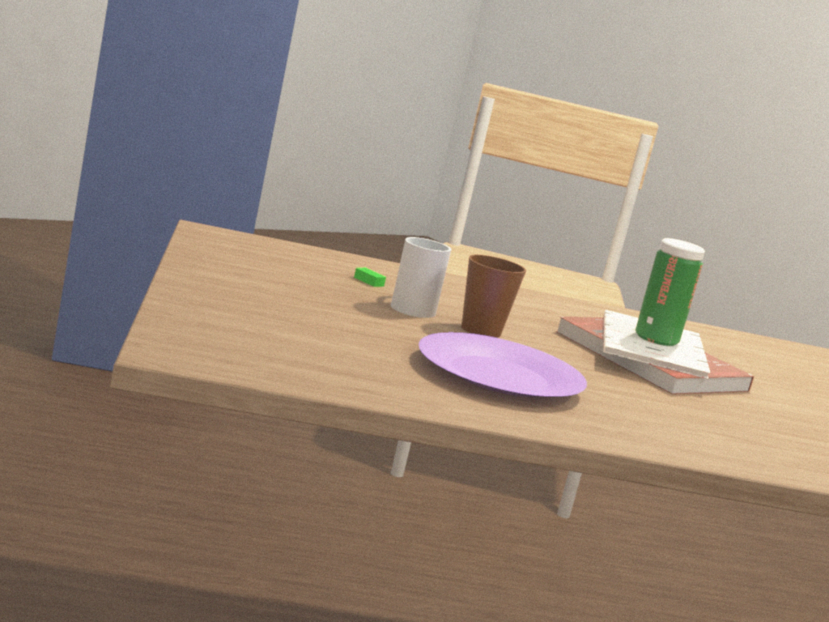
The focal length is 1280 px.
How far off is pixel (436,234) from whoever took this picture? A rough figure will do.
Close to 5.4 m.

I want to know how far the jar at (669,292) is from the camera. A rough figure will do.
1.8 m or so.

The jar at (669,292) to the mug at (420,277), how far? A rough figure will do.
Roughly 0.4 m.

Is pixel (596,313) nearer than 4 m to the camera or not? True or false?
true

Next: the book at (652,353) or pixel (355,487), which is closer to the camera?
Going with the book at (652,353).

